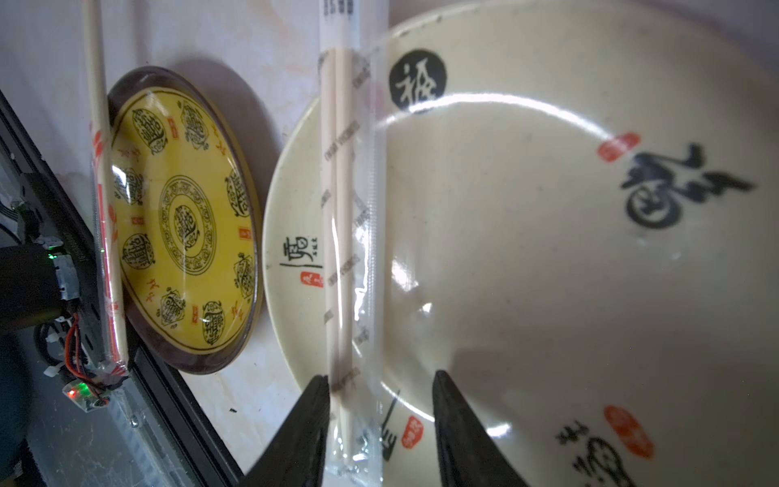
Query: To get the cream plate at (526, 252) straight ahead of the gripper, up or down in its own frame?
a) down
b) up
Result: b)
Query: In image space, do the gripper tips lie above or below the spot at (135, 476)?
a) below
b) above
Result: b)
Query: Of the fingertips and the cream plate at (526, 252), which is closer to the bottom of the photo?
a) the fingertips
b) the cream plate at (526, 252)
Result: a)
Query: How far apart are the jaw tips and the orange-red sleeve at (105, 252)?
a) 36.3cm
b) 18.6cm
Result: b)
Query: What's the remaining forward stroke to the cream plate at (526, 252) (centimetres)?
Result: 1.0cm
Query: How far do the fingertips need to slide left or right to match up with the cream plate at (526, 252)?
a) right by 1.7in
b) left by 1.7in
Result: a)
